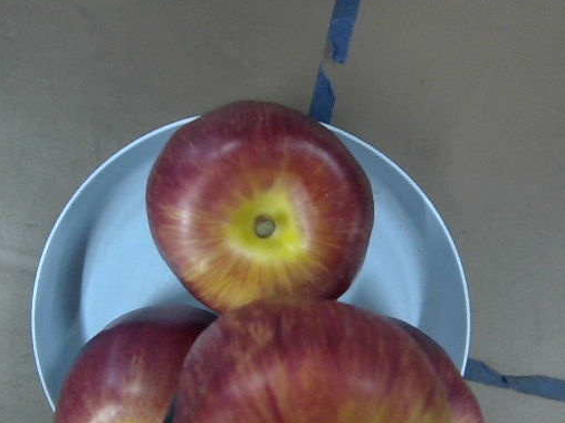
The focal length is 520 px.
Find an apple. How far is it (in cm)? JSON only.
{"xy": [310, 407], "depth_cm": 10.5}
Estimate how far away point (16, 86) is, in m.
0.23
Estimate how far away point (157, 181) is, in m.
0.17
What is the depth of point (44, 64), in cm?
22.3
